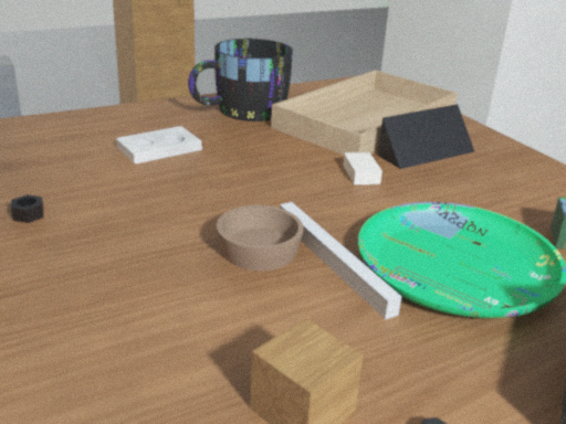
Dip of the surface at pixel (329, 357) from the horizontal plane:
0 deg
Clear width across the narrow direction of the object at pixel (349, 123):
12.3 centimeters
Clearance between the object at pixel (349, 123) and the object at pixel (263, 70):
1.2 centimeters
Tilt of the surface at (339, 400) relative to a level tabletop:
90 deg
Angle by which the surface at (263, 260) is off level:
78 deg
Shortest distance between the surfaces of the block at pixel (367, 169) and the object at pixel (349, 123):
1.3 centimeters
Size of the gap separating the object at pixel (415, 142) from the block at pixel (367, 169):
2.6 centimeters
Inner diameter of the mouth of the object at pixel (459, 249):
15.9 centimeters
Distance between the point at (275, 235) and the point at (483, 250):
18.0 centimeters
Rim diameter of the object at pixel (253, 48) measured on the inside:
9.0 centimeters
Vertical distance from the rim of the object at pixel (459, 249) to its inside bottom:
1.4 centimeters
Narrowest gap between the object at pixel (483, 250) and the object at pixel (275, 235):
4.7 centimeters
